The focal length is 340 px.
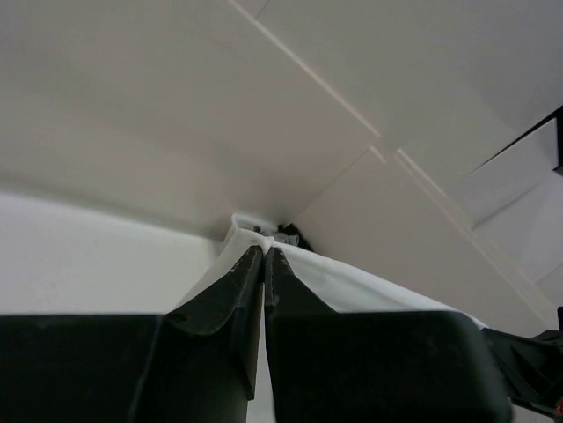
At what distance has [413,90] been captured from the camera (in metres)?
0.92

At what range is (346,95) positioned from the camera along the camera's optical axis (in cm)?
84.9

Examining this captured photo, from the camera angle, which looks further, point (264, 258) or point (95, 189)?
point (95, 189)

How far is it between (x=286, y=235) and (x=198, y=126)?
47.4 cm

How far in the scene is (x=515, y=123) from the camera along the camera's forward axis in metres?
1.25

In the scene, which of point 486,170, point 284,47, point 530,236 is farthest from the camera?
point 530,236

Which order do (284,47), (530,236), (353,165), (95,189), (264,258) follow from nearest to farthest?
(264,258), (284,47), (95,189), (353,165), (530,236)

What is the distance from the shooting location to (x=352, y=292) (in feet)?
0.61

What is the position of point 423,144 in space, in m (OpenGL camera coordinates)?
(0.489, 0.238, -1.124)

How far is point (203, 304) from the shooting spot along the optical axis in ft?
0.28

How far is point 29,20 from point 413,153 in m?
1.05

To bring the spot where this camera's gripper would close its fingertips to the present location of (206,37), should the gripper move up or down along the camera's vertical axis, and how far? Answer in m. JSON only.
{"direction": "up", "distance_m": 0.337}

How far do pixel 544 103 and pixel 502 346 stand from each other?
1260 mm

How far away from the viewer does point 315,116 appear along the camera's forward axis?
2.810 ft

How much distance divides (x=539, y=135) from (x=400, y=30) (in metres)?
0.97

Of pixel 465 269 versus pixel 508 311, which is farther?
pixel 465 269

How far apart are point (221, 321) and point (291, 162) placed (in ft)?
2.95

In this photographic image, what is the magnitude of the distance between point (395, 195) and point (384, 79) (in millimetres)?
303

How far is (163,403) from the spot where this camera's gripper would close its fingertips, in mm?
115

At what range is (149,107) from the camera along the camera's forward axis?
2.199 ft

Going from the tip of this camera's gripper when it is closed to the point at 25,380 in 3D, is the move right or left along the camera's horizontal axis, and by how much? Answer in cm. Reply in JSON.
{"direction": "left", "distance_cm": 1.7}

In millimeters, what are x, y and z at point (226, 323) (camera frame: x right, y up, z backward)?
(-10, -21, -68)

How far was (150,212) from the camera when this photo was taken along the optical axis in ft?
2.92

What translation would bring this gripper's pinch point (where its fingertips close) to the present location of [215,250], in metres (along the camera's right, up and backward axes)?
(-0.172, -0.086, -0.877)

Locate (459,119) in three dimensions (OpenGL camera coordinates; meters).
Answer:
(0.595, 0.312, -1.096)

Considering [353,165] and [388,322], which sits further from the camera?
[353,165]

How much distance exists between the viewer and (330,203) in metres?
1.09
